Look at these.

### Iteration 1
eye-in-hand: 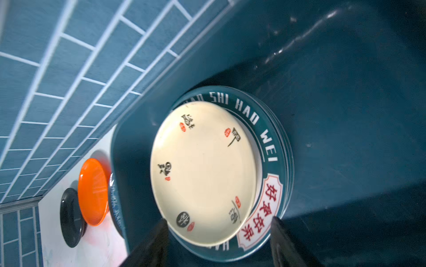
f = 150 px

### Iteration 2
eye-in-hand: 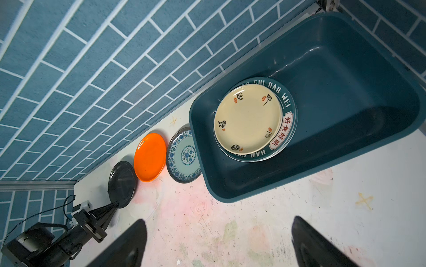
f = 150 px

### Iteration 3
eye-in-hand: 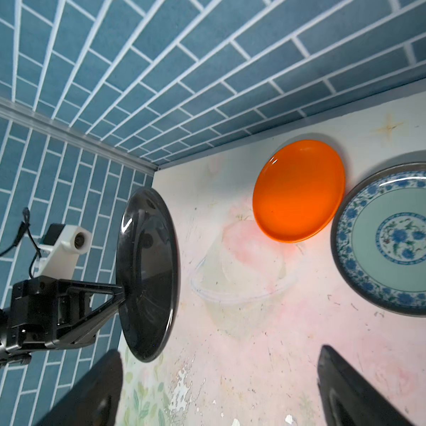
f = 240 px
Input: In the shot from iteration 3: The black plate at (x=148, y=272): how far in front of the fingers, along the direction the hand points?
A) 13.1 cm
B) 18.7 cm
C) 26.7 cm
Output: A) 13.1 cm
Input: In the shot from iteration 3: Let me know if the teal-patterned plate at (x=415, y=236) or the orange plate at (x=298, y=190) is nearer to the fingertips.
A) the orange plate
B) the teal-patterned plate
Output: B) the teal-patterned plate
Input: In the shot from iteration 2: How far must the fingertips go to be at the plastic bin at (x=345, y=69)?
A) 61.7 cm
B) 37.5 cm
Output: B) 37.5 cm
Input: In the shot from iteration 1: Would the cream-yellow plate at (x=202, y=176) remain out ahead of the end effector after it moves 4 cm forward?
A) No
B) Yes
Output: B) Yes
